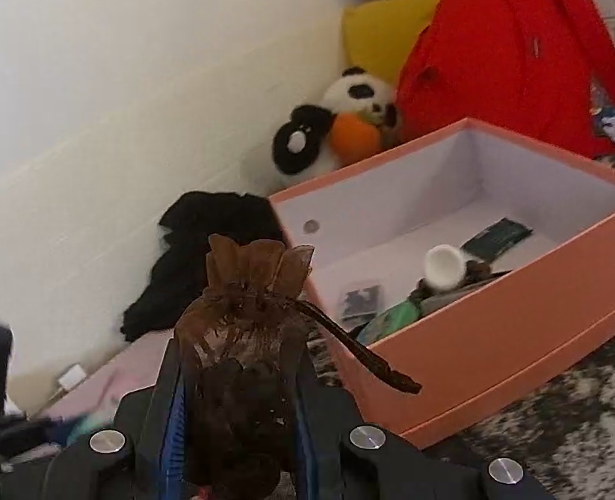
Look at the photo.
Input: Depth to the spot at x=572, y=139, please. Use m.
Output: 0.636 meters
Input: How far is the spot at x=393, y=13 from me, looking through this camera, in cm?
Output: 89.2 centimeters
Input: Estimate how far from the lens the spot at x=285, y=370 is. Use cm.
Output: 10.2 centimeters
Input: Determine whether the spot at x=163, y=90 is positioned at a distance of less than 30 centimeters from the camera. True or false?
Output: false
